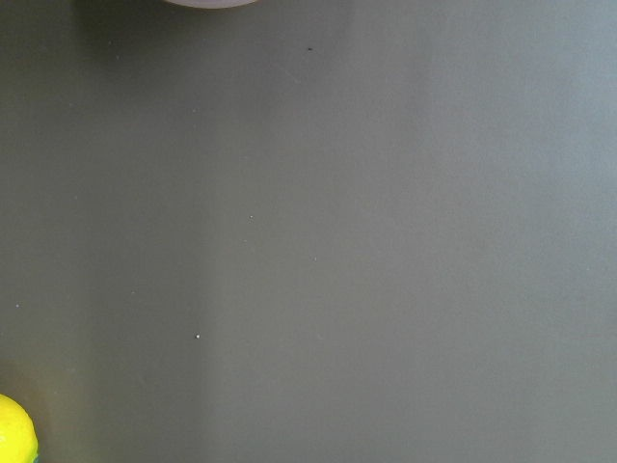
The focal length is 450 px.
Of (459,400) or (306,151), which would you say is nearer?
(306,151)

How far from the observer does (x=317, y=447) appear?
0.370 meters

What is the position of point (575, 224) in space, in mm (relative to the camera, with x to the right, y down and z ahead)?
(216, -5, 362)

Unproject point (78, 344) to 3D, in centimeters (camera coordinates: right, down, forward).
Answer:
(-18.2, 9.0, 35.0)

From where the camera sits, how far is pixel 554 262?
1.194ft

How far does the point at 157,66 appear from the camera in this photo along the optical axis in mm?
332

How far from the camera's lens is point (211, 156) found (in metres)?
0.341

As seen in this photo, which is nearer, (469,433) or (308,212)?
(308,212)

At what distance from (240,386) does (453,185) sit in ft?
0.769

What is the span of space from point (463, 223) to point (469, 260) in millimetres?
31

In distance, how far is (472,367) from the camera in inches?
14.55

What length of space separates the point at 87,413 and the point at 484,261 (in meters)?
0.342

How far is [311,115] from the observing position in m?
0.342

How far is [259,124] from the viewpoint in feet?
1.117

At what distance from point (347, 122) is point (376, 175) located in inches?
1.81

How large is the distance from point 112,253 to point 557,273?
0.357m

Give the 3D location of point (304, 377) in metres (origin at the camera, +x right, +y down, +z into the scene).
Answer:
(-0.005, 0.120, 0.363)

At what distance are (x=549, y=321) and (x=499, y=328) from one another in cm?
4.3

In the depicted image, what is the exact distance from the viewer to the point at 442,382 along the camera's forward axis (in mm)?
370

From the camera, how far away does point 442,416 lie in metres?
0.373

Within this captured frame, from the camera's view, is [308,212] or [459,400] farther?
[459,400]
